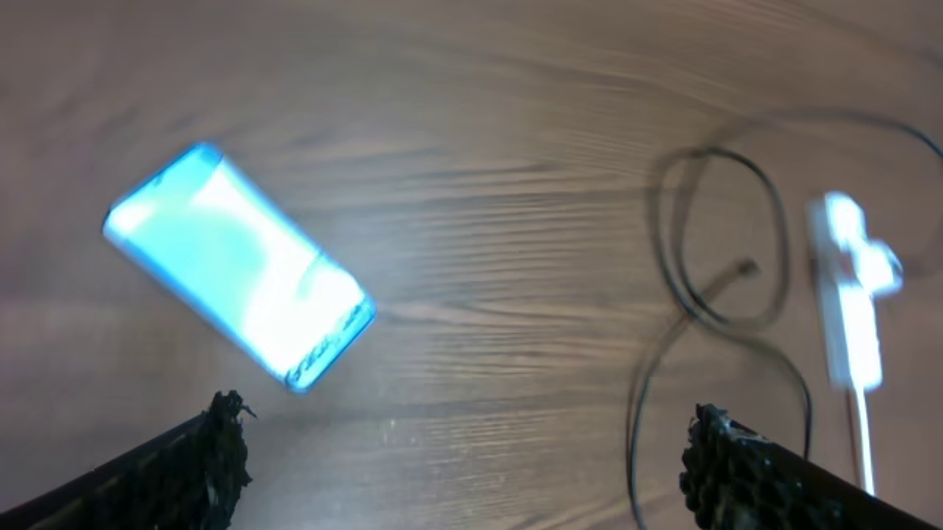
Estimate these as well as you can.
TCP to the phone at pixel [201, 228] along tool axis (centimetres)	20.2
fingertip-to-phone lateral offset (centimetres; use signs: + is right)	-16.7
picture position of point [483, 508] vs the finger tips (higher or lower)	lower
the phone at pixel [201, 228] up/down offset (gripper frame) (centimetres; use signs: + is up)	-3.7
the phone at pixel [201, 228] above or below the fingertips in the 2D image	above
